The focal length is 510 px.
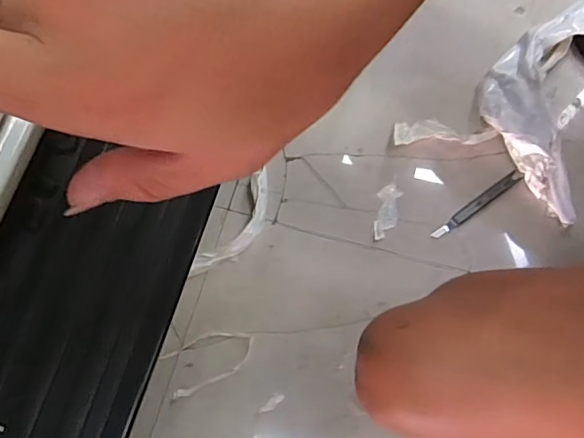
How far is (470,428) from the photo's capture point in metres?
0.398

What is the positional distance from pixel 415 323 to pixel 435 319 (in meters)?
0.018

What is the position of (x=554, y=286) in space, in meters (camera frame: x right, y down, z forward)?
(0.225, 0.058, 0.431)

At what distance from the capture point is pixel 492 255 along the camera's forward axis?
0.728 meters

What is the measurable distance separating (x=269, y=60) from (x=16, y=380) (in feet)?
1.054

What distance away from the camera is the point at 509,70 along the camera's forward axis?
786 mm

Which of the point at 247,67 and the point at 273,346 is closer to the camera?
the point at 247,67

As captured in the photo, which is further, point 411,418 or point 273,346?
point 273,346

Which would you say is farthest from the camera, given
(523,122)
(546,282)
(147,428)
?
(523,122)

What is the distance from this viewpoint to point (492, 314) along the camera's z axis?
41.5 centimetres

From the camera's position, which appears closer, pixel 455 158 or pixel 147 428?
pixel 147 428

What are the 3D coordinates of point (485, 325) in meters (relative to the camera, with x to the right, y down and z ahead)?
(0.157, 0.086, 0.410)

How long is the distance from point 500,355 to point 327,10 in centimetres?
34.1

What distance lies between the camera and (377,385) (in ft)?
1.399

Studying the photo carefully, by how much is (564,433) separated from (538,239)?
0.397 metres

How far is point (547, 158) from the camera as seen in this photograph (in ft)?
2.364

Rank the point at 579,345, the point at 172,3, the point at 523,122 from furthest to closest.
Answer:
the point at 523,122
the point at 579,345
the point at 172,3

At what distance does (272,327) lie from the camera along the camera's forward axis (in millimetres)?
729

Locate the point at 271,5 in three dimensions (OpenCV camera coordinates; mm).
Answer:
(-6, -56, 135)

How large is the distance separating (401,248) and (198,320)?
0.309 m

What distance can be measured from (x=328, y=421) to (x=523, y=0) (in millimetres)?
751

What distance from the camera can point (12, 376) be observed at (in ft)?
1.158

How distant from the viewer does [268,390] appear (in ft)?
2.323
